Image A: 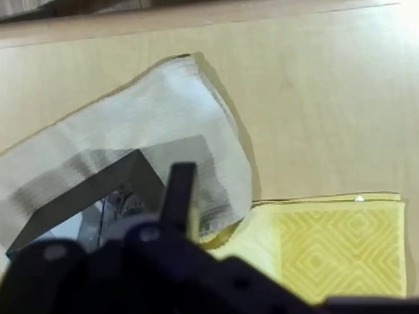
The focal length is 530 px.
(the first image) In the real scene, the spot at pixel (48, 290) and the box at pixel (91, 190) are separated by 21 inches, point to point.
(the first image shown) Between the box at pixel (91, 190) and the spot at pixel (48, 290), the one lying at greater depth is the box at pixel (91, 190).
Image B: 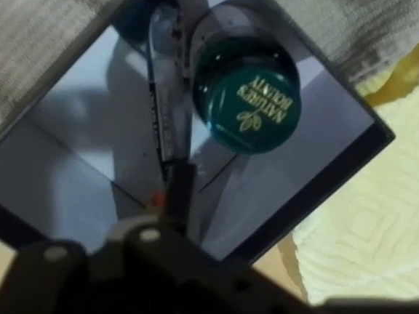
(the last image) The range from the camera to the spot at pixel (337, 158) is 10 inches.
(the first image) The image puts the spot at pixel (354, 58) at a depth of 24 inches.
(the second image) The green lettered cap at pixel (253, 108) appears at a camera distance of 8 inches.
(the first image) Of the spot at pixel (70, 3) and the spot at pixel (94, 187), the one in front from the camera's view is the spot at pixel (94, 187).
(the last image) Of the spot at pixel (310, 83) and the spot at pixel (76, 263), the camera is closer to the spot at pixel (76, 263).
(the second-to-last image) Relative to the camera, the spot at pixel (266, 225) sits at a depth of 27 inches.
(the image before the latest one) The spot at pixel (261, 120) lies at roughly 25 inches from the camera.
